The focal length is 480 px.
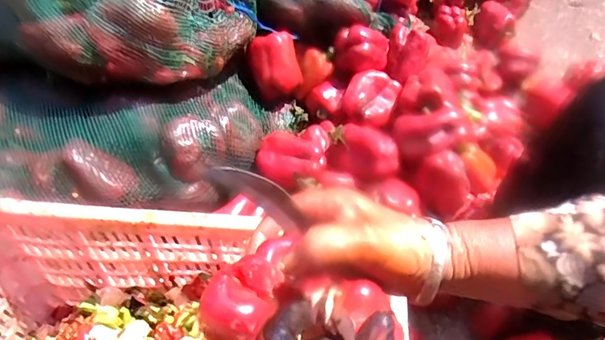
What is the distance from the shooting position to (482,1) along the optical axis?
118.7cm

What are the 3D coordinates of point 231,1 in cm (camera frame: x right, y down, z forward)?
(-11.3, -26.8, 76.7)

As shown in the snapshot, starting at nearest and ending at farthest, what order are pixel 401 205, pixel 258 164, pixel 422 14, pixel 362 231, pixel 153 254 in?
pixel 362 231, pixel 153 254, pixel 401 205, pixel 258 164, pixel 422 14

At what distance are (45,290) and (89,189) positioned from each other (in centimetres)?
17.1

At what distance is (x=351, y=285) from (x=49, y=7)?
1.936 feet

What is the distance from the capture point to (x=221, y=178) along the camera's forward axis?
331 millimetres

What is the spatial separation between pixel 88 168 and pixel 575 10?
1.184 metres

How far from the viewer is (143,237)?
1.940 feet

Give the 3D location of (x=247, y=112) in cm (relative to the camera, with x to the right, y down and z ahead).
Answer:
(-9.3, -9.5, 80.8)

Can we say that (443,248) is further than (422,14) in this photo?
No

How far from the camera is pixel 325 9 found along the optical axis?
83.9cm

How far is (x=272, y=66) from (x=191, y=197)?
0.259 meters

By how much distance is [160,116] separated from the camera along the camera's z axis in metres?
0.747

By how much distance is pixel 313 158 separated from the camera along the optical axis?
77.6 centimetres

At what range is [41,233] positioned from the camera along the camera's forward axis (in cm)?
59.1

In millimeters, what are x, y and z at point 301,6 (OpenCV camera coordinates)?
(-2, -290, 856)

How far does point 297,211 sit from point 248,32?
0.528 metres

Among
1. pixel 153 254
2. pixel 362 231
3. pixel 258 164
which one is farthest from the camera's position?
pixel 258 164

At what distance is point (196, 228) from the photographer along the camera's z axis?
0.563m

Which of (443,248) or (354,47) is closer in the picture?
(443,248)

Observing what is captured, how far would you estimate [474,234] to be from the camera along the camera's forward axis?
33.8 cm

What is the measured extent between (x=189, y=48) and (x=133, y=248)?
0.986 feet
